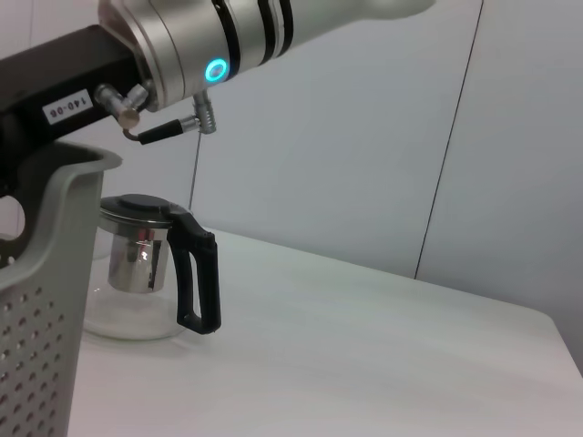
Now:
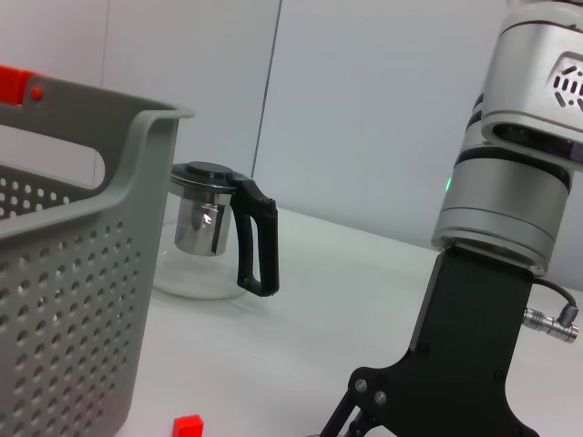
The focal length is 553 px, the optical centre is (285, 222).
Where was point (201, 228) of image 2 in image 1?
[137, 264]
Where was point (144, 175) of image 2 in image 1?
[65, 234]
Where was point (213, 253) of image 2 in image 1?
[150, 289]
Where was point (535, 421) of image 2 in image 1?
out of view
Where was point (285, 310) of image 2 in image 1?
[228, 346]
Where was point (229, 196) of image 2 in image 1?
[165, 230]
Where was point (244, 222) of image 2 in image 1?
[182, 257]
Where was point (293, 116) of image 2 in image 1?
[231, 137]
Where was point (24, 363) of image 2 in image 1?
out of view
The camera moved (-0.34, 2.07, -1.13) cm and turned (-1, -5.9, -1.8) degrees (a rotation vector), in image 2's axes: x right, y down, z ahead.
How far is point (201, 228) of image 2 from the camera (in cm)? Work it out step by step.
Same point in image 1: (137, 264)
Lens distortion: small
Corrected for the turn = (137, 264) rotated by (1, 5.9, 1.8) degrees = (196, 250)
Disparity in y = 250 − 228 = 22 px
Pixels from centre = 250 − 222 = 28 px
Depth = (focal length × move down − pixels from centre × move ahead) / disparity = (553 × 2.07 − 28 × (-1.13)) / 22 = (1144.71 − (-31.64)) / 22 = 1176.35 / 22 = 53.5 cm
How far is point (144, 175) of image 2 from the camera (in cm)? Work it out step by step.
Same point in image 1: (65, 234)
Lens distortion: small
Corrected for the turn = (65, 234) rotated by (1, 5.9, 1.8) degrees = (128, 218)
Disparity in y = 218 − 175 = 43 px
Pixels from centre = 218 − 222 = -4 px
Depth = (focal length × move down − pixels from centre × move ahead) / disparity = (553 × 2.07 − (-4) × (-1.13)) / 43 = (1144.71 − 4.52) / 43 = 1140.19 / 43 = 26.5 cm
